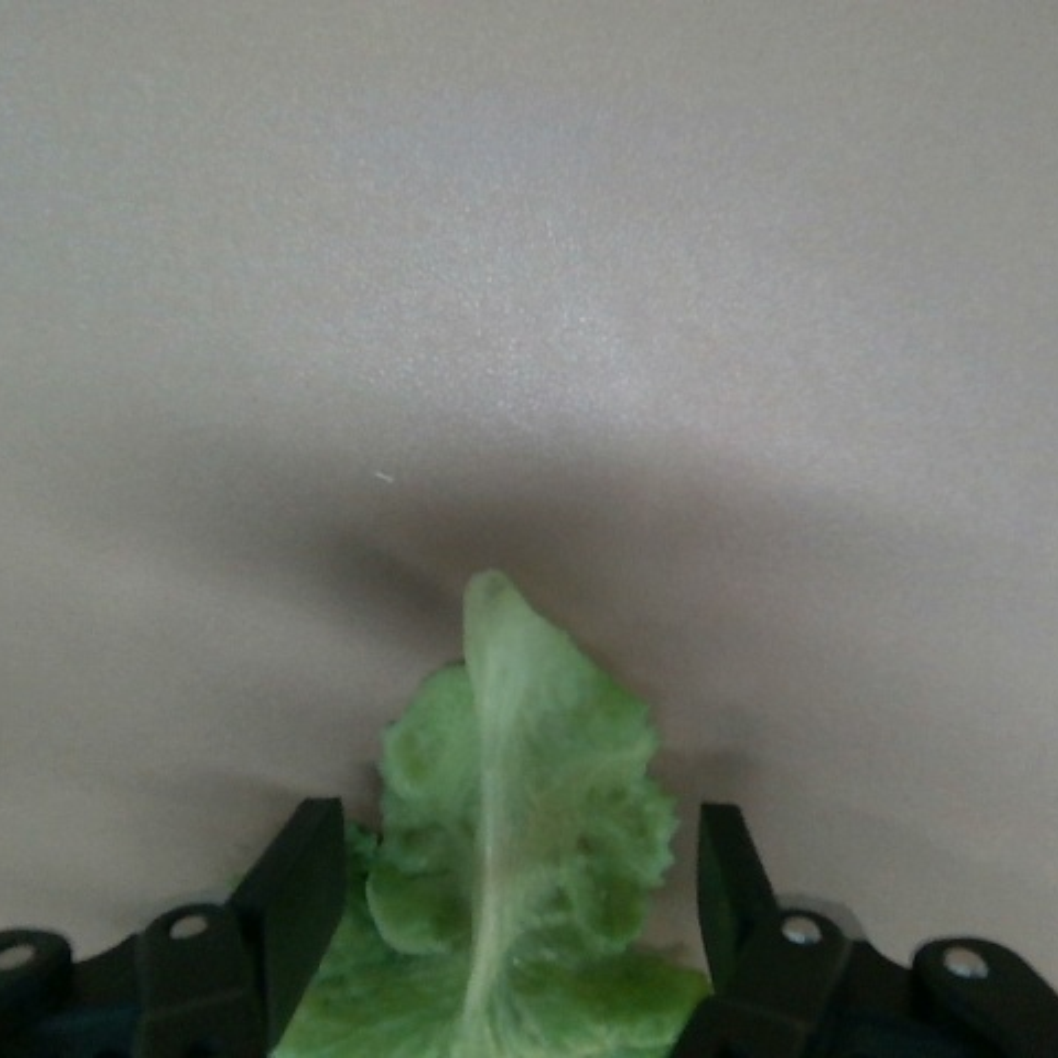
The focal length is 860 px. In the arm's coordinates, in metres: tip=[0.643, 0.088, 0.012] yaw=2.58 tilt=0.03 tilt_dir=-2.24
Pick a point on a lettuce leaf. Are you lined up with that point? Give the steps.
Lettuce leaf: at (516, 865)
Spot straight below the gripper: (526, 843)
Error right in the image ≈ -0.001 m
Error up in the image ≈ -0.001 m
Image right, in the arm's axes = (cos(yaw), sin(yaw)) = (cos(2.58), sin(2.58)) = (-0.846, 0.533)
Image up, in the arm's axes = (-sin(yaw), cos(yaw)) = (-0.533, -0.846)
Move = error right · image right + error up · image up = -0.001 · (-0.846, 0.533) + (-0.001) · (-0.533, -0.846) = (0.001, 0.000) m
Goal = tip + move = (0.643, 0.088) + (0.001, 0.000) = (0.644, 0.088) m
Distance to move = √(0.001² + 0.000²) = 0.001 m
Lined up (within 0.02 m)? 0.001 < 0.02, so yes
